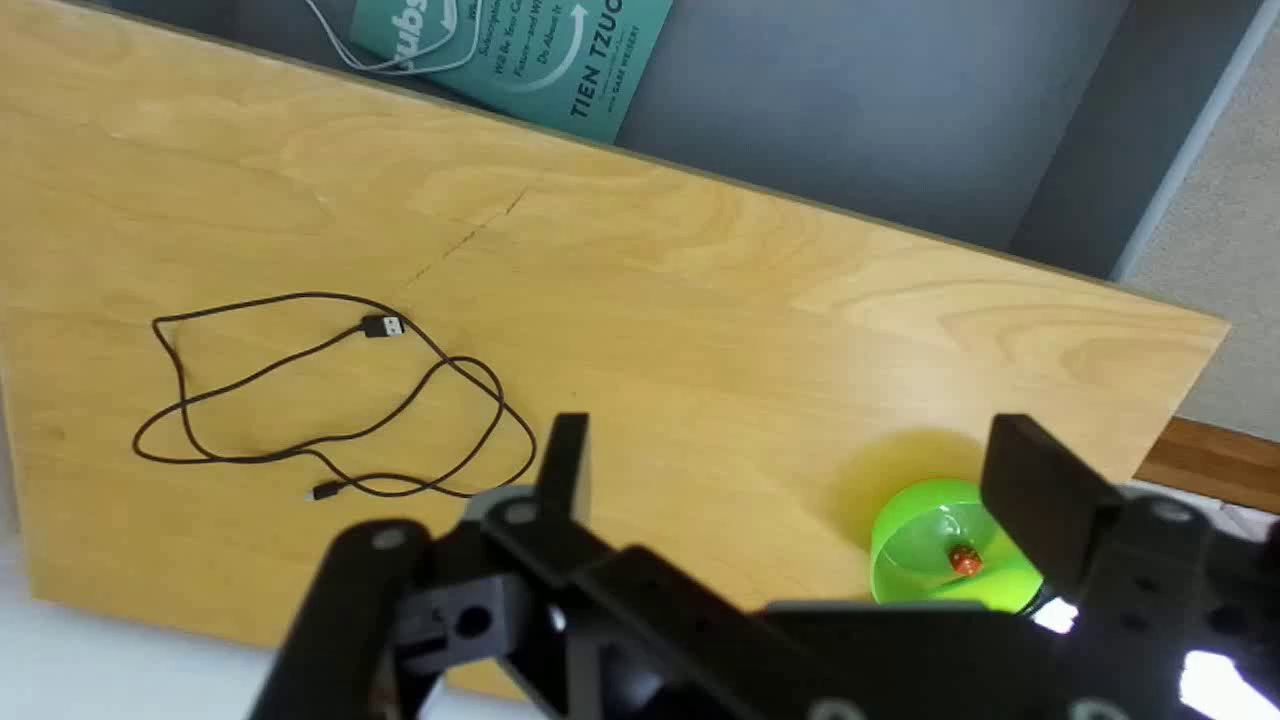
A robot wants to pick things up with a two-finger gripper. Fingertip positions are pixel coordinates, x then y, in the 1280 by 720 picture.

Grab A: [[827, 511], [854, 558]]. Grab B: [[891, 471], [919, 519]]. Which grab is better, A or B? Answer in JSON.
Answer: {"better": "B", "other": "blocked"}

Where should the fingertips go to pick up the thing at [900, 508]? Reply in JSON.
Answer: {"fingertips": [[878, 478], [917, 525]]}

